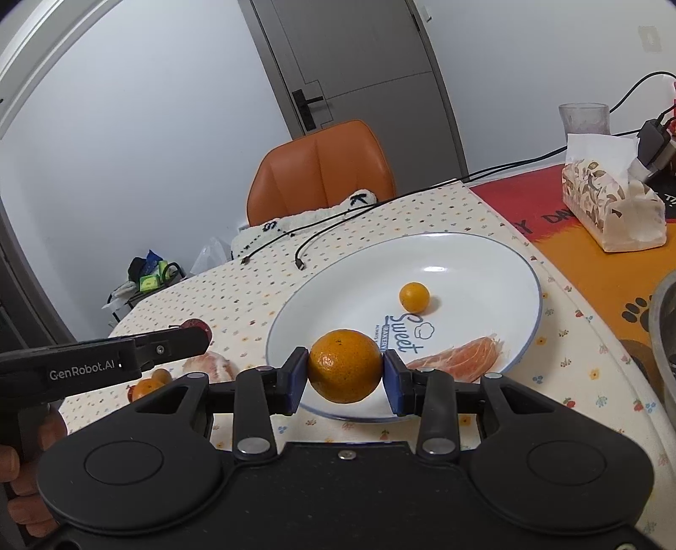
So how far away from us is the orange seen at 345,366 in this picture (centimetres)? Digits only.
12.6
Which of the two, the surface at 235,215 or the white plate seen at 499,258, is further from the camera?
surface at 235,215
Is the surface at 249,301 nearer than 70 centimeters to the camera or not? Reply YES or NO.
YES.
Looking at this photo, would you say the surface at 282,137 is nearer to the camera than the surface at 403,299? Reply YES or NO.
NO.
Camera-to-surface at 559,308 range (centimetres)? Digits only.
20.1
what depth is the surface at 270,196 at
Use centimetres. Digits only.
92.8
